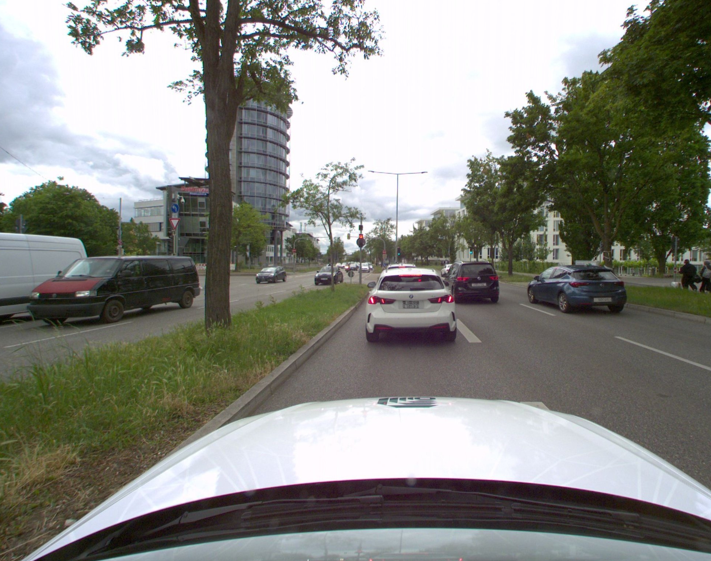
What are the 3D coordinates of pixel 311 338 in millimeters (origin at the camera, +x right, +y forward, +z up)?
(-765, 6911, -1067)

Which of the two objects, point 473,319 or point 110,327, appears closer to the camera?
point 473,319

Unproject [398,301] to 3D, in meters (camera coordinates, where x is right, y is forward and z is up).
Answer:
(0.84, 6.60, -0.38)

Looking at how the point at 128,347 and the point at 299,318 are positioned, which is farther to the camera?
the point at 299,318

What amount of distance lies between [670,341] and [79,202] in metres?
66.8

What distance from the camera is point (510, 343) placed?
654 cm

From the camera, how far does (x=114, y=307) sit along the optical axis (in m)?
11.1

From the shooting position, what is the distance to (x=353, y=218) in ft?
54.4

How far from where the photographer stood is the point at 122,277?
11550mm

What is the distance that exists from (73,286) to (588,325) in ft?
45.5

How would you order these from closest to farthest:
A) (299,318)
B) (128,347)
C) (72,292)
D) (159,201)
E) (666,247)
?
(128,347), (299,318), (72,292), (666,247), (159,201)

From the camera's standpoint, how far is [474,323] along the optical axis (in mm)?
8763

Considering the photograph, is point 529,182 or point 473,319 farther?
point 529,182

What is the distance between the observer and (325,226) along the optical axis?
16343 mm

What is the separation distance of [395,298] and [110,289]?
8794mm

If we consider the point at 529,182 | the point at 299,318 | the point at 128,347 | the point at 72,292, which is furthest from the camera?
the point at 529,182

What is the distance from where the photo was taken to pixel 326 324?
8458 millimetres

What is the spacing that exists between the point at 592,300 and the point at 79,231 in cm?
6264

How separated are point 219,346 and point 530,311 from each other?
29.3 ft

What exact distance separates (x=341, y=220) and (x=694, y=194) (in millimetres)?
28472

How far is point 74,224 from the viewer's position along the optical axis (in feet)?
170

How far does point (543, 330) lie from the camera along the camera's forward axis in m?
7.57

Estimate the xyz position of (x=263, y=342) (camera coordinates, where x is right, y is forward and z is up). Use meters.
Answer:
(-1.45, 6.13, -0.99)
